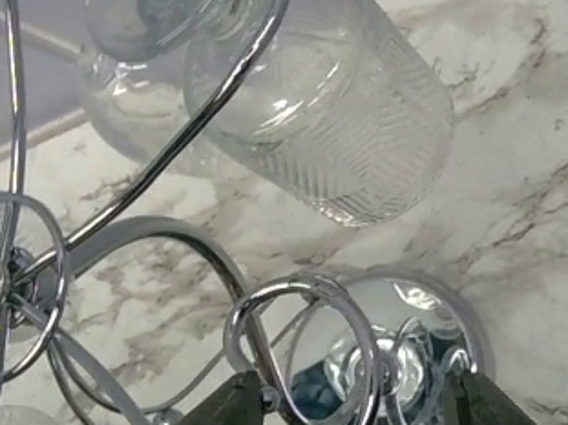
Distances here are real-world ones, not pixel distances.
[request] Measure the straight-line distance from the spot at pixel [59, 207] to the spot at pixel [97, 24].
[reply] About 0.50 m, straight-line.
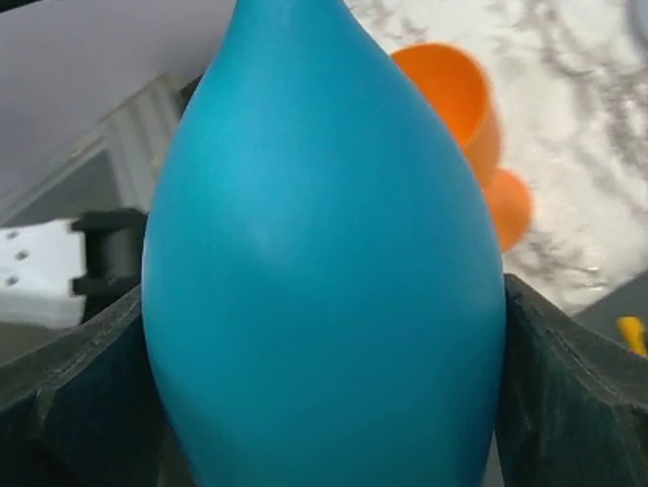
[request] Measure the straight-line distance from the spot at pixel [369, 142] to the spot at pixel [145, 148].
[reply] About 0.62 m, straight-line.
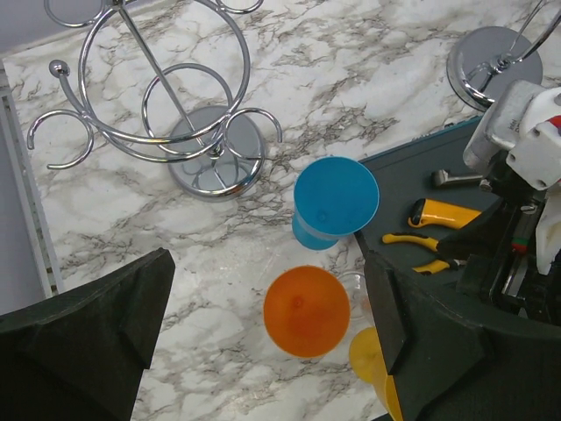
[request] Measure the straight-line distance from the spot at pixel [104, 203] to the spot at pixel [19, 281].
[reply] About 0.15 m, straight-line.
